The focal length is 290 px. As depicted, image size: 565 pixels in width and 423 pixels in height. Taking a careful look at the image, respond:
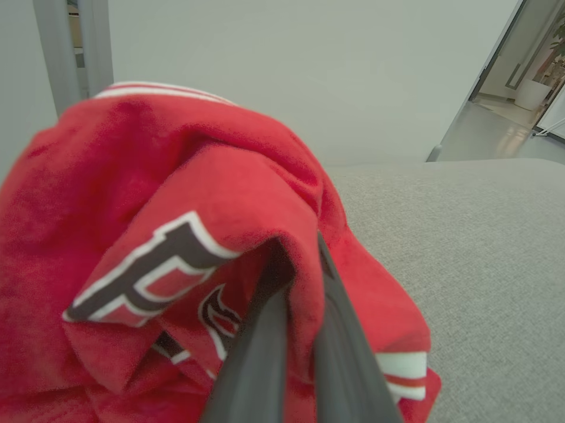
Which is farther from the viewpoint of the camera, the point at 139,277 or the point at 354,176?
the point at 354,176

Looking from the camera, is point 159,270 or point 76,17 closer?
point 159,270

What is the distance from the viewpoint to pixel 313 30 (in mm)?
489

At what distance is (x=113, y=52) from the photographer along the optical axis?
1.259 feet

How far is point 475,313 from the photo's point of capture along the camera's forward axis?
17.8 centimetres

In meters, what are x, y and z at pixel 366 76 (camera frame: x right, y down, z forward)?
(0.180, -0.288, 0.601)

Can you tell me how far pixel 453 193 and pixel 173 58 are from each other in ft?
1.385

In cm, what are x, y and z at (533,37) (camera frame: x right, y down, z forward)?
(275.1, -191.6, 293.5)

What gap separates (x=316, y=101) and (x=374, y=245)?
1.467ft

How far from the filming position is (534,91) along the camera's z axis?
3270 mm

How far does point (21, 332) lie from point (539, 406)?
219mm

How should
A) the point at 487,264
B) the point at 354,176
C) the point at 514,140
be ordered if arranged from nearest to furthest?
1. the point at 487,264
2. the point at 354,176
3. the point at 514,140

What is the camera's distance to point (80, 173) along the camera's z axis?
75 millimetres

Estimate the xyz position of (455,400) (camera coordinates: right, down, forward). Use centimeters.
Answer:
(8.3, 9.0, 13.2)

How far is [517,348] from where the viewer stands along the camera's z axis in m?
0.160

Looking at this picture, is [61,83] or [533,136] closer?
[61,83]

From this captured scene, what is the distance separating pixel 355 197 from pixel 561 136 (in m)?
3.377

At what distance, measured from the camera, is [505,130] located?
8.179 ft

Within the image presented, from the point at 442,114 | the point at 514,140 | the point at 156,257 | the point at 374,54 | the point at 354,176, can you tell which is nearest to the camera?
the point at 156,257

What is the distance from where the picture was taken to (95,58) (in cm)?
38.1

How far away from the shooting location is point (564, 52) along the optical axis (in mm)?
2975

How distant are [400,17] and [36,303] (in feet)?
2.263

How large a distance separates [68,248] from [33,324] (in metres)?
0.025
